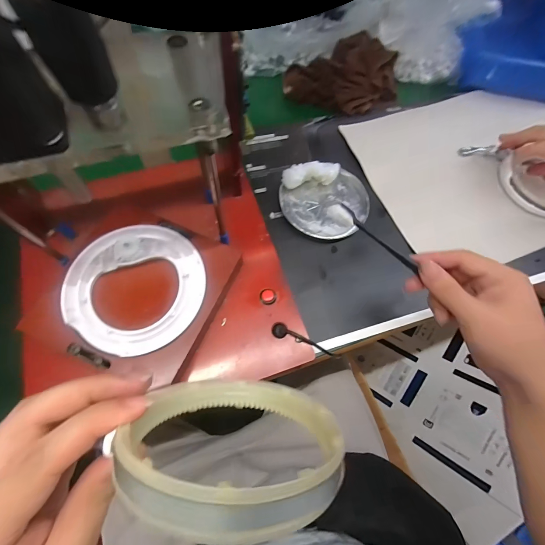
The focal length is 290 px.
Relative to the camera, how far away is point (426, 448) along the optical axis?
2.416 ft

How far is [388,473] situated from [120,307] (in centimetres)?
42.5

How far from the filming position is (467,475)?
2.125 feet

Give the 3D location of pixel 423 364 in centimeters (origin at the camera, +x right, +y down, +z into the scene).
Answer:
(45.2, 27.5, 87.3)

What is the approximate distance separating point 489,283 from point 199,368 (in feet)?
0.938

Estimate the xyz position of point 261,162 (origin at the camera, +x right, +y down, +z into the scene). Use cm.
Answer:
(-1.7, -17.2, 45.7)

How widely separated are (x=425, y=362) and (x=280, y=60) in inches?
33.95

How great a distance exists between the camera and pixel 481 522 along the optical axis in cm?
58.0

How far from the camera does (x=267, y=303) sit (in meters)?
0.327

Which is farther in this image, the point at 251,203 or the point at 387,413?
the point at 387,413

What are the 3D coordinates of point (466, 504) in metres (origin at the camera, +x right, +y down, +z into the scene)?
(0.407, 0.486, 0.611)

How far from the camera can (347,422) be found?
507 mm

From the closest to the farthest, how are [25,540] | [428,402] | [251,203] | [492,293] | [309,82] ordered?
[25,540]
[492,293]
[251,203]
[309,82]
[428,402]

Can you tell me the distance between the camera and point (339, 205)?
28.6cm

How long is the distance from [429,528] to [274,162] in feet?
1.765

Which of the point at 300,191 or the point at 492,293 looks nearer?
the point at 492,293

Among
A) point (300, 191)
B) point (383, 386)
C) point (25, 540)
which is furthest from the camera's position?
point (383, 386)

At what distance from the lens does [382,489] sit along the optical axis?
0.389 m

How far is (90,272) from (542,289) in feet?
3.017

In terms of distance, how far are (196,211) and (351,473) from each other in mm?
399

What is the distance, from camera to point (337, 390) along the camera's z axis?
0.529 metres

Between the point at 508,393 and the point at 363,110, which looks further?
the point at 363,110

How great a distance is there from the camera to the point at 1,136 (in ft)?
0.474
